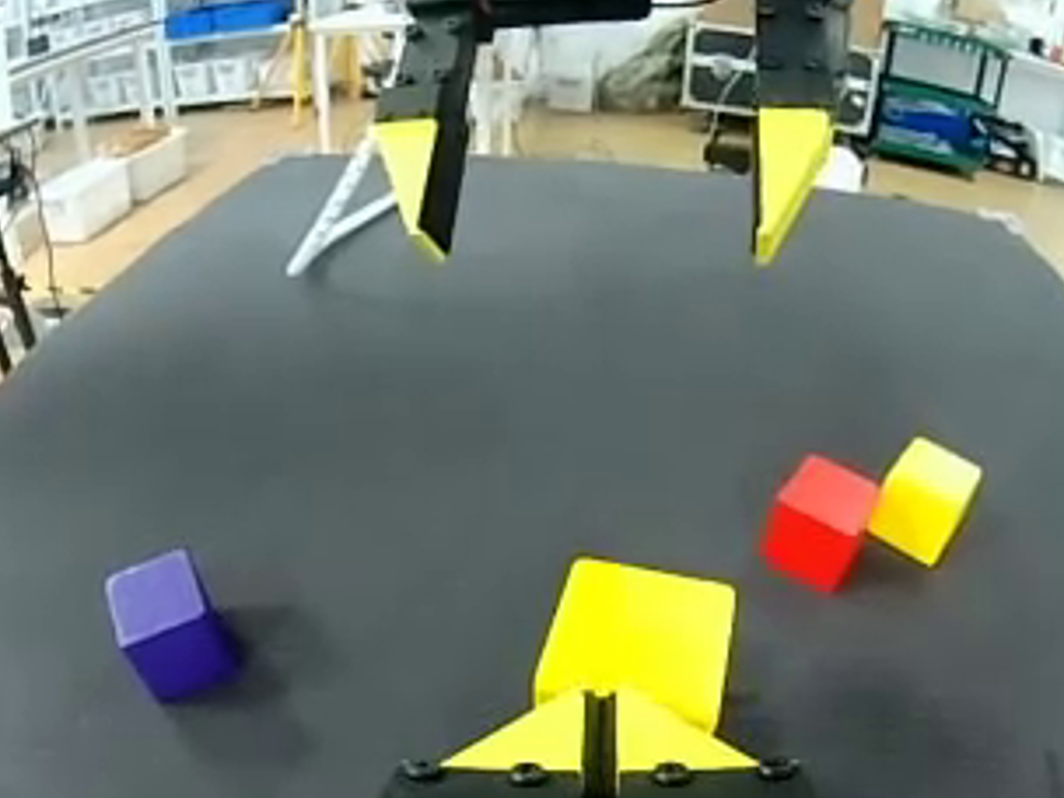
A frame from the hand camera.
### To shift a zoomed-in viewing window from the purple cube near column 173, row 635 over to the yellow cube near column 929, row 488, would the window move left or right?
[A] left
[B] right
[B] right

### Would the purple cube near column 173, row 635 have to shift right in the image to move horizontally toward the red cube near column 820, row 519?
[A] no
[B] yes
[B] yes

